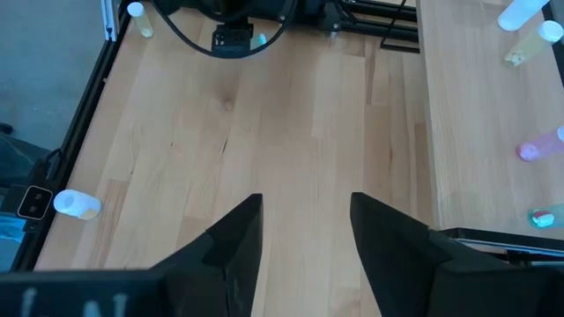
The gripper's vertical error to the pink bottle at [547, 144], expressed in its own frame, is 2 in down.
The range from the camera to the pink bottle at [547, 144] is 13 in.
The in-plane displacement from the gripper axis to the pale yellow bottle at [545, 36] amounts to 12 in to the right and 3 in up.
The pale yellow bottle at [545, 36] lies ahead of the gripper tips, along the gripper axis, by 11 in.
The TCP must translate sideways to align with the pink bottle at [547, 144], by 12 in to the right.
